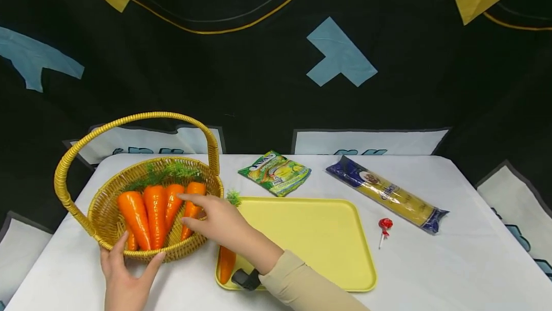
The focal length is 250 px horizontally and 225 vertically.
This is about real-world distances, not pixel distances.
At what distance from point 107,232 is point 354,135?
640 millimetres

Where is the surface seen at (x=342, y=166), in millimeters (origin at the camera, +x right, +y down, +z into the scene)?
(178, 33, 667)

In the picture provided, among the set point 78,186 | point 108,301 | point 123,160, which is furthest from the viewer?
point 123,160

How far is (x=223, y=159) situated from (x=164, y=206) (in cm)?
24.2

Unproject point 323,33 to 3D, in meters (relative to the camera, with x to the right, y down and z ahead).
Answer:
(0.086, -0.248, 0.458)

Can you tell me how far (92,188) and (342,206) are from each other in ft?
1.969

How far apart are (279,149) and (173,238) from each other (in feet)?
1.233

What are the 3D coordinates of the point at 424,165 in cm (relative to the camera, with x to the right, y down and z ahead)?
(42.3, 3.3, 71.8)

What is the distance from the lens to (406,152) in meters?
0.742

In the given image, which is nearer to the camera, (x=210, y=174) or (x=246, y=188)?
(x=210, y=174)

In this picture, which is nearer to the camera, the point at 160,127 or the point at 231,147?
the point at 160,127

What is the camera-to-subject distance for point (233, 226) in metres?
0.364

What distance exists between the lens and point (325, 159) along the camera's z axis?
0.710m

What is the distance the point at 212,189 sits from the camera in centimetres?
57.0

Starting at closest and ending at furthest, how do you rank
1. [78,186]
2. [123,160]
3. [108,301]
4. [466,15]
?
[108,301], [466,15], [78,186], [123,160]

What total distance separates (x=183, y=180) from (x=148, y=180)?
7.5 cm

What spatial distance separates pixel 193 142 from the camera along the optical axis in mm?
674

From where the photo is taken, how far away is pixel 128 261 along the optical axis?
0.473 meters

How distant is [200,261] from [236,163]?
0.985 ft

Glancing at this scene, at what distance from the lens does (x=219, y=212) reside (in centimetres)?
37.8

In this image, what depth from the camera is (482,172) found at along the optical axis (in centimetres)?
64.0

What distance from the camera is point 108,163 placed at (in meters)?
0.658

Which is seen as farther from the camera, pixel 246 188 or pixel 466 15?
pixel 246 188
